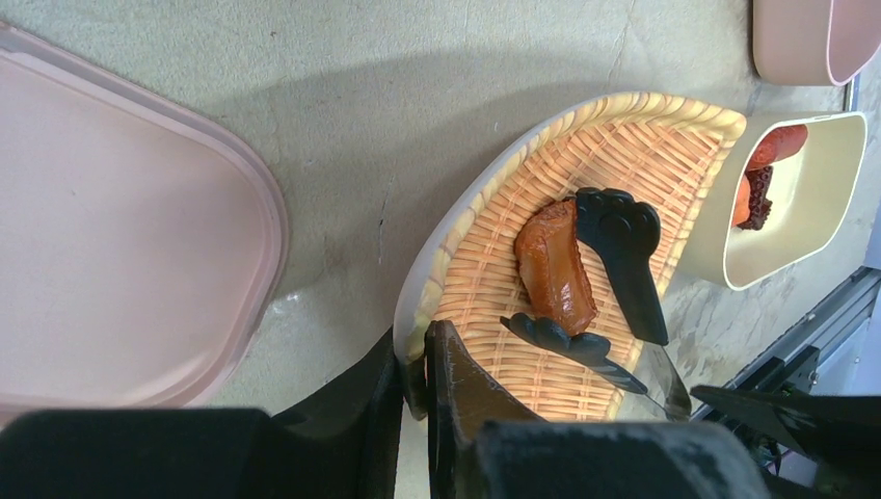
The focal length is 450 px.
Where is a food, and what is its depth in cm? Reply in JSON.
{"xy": [545, 244], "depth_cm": 19.4}
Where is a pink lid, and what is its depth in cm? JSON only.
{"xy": [144, 220], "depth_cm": 12.9}
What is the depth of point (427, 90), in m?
0.172
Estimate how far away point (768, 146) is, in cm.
25.2
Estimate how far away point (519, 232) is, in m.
0.198
